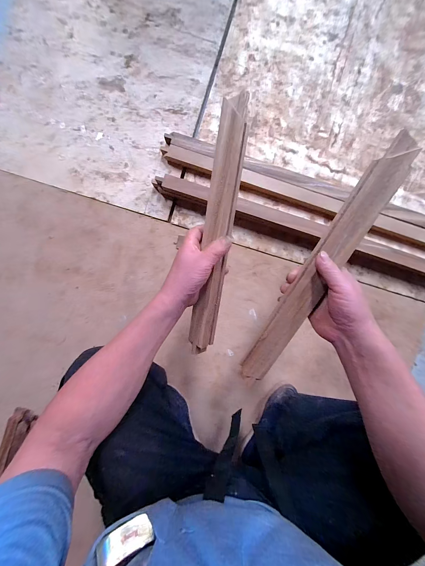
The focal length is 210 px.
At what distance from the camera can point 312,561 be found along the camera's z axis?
0.202 metres

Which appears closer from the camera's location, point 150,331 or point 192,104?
point 150,331

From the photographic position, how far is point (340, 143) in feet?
2.082

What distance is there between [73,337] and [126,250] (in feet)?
1.010

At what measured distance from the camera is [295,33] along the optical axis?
620 mm

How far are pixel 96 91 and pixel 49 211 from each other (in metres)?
0.370

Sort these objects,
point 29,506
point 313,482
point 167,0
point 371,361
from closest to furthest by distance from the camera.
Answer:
1. point 29,506
2. point 371,361
3. point 313,482
4. point 167,0

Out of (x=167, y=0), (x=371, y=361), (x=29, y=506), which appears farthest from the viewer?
(x=167, y=0)

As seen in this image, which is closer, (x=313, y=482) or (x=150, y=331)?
(x=150, y=331)

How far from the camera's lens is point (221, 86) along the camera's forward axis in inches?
24.65

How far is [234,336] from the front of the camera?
26.16 inches

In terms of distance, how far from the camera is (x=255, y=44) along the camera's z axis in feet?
2.037

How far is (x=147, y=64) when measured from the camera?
62.6 centimetres

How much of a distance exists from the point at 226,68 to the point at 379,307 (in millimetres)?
843

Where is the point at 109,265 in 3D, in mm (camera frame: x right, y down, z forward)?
(-304, -52, 634)

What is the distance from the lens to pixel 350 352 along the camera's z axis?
0.903 ft

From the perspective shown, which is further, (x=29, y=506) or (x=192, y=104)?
(x=192, y=104)

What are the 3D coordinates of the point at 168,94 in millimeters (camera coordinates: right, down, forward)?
(-127, -548, 620)

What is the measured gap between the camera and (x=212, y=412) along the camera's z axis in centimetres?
64.8

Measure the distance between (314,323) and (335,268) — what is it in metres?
0.091

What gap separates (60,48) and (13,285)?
0.690 m

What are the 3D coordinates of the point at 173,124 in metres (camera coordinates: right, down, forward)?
(-0.115, -0.463, 0.622)

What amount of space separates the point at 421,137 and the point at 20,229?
1205 millimetres
